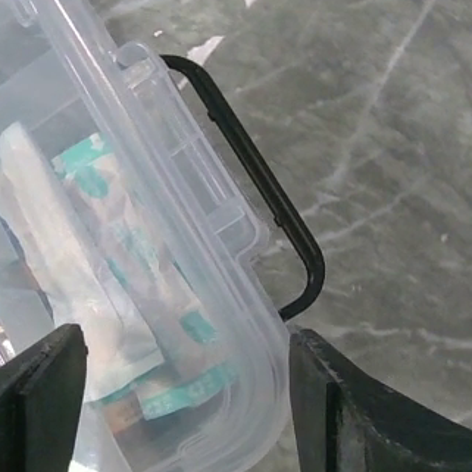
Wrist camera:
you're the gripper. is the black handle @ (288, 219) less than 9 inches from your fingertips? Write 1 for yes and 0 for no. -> 1
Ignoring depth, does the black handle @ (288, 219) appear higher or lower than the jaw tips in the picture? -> higher
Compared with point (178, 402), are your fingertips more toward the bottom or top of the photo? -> top
